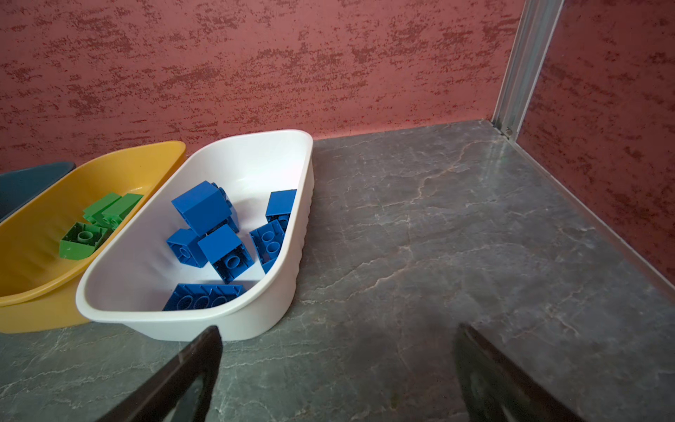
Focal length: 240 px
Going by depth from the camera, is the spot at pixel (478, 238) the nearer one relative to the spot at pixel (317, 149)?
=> Yes
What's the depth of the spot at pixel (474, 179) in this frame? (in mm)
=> 294
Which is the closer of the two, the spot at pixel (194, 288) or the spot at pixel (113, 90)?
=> spot at pixel (194, 288)
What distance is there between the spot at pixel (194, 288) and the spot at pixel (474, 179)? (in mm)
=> 324
